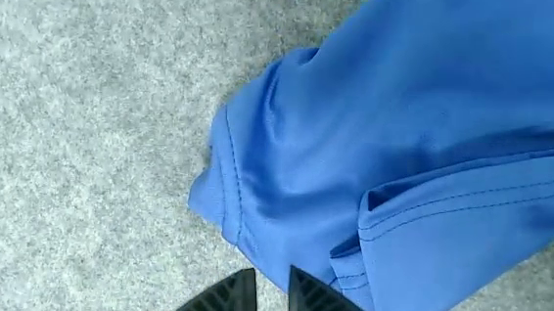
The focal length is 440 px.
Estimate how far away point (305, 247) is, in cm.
20.4
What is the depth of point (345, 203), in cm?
19.9
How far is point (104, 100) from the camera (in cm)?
20.8
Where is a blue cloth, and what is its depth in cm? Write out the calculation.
Position in the image: (402, 158)
Endpoints: (350, 18), (500, 273)
Size in the image = sqrt((500 - 350)^2 + (273 - 18)^2) = 296 px
Actual size: about 13.4 cm
Depth = focal length * actual size / size in the image = 440 * 13.4 / 296 = 19.9 cm
